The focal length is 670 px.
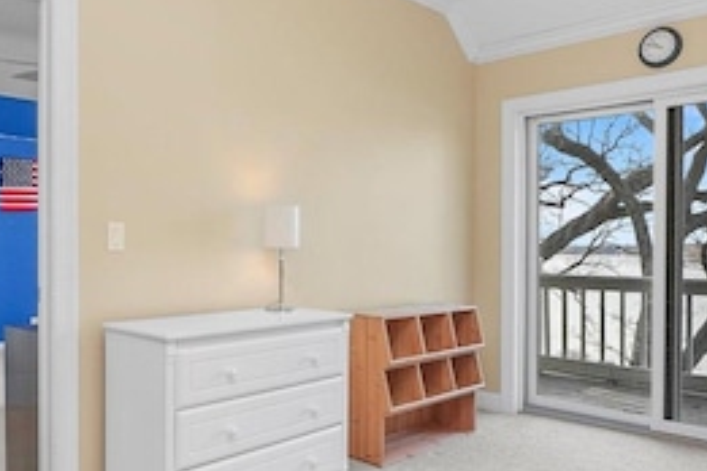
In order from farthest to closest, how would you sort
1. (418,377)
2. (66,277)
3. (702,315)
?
(702,315) > (418,377) > (66,277)

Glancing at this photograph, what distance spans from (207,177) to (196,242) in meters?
0.29

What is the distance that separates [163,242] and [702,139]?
315cm

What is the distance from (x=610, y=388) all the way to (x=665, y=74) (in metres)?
2.14

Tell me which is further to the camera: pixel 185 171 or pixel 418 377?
pixel 418 377

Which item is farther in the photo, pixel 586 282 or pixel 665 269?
pixel 586 282

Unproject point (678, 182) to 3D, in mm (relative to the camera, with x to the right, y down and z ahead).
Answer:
(1862, -297, 4106)

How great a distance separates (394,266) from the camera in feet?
13.1

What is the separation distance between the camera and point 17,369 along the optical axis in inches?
115

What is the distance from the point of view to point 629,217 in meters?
4.48

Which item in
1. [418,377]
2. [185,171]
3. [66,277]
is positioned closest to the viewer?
[66,277]

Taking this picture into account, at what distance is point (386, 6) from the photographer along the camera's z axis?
155 inches

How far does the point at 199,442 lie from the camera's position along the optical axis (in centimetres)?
232

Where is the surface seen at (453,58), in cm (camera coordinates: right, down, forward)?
(63, -115, 450)

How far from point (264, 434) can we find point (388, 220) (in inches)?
68.2

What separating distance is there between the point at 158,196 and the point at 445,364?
6.64 feet

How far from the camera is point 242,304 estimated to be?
311cm

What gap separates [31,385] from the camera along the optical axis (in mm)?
2845

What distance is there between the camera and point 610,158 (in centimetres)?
450

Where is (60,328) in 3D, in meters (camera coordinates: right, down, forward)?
(-1.09, 0.35, 2.39)

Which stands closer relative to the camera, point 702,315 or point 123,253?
point 123,253

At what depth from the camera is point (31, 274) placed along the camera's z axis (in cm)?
703

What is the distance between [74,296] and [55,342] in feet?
0.60
